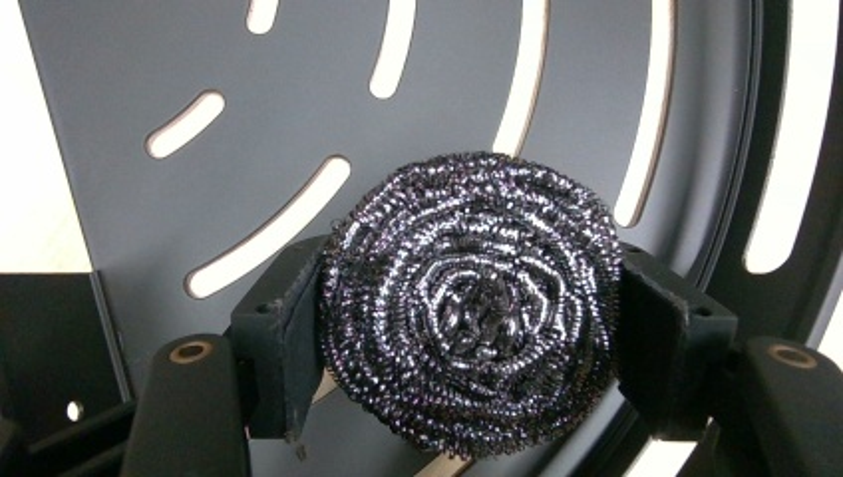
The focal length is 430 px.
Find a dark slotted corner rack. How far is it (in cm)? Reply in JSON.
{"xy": [130, 54], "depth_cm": 12.5}
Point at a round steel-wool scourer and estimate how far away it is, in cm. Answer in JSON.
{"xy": [472, 273], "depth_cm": 7.4}
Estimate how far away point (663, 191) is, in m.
0.130
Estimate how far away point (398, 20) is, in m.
0.131
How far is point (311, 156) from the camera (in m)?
0.126
